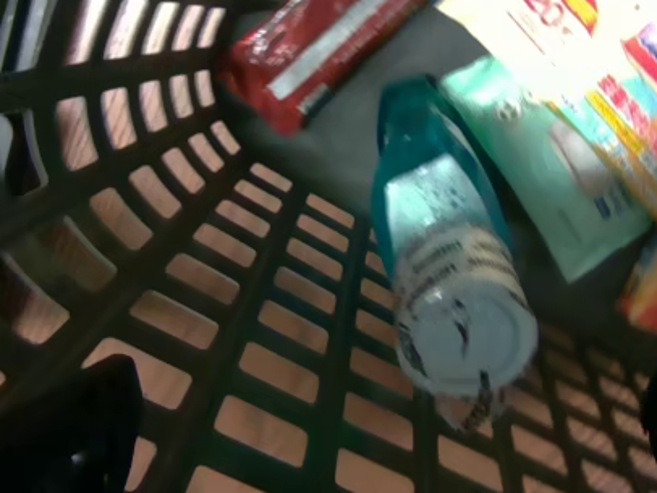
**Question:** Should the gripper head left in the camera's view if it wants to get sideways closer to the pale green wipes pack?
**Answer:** No

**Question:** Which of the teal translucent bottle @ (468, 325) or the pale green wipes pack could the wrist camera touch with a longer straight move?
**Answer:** The pale green wipes pack

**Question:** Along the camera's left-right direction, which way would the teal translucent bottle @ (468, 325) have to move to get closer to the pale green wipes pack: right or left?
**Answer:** Right

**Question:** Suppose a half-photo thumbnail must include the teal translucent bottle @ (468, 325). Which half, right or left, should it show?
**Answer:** Right

